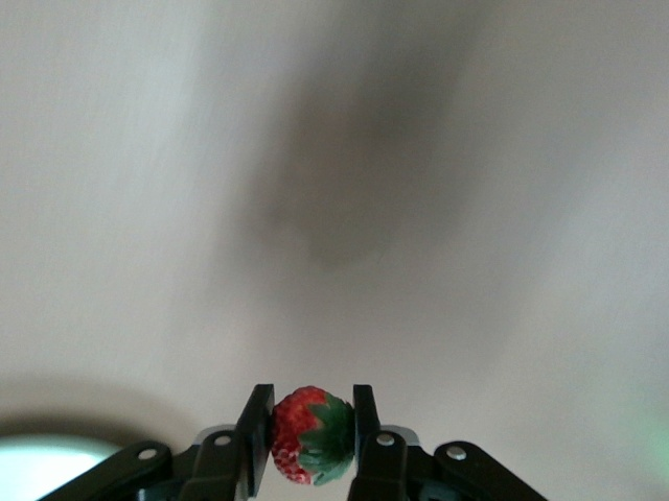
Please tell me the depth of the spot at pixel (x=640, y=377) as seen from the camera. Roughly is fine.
32 cm.
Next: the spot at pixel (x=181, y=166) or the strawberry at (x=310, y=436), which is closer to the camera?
The strawberry at (x=310, y=436).
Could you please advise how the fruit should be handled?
Gently, with a light grip.
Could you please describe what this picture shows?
A black two-fingered gripper is holding a red strawberry with green leaves in front of a plain, pale greyish surface with soft shadows.
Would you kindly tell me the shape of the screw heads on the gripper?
Round.
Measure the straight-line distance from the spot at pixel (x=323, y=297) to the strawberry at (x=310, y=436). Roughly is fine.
12 cm.
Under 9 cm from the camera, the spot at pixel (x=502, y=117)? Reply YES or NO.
NO.
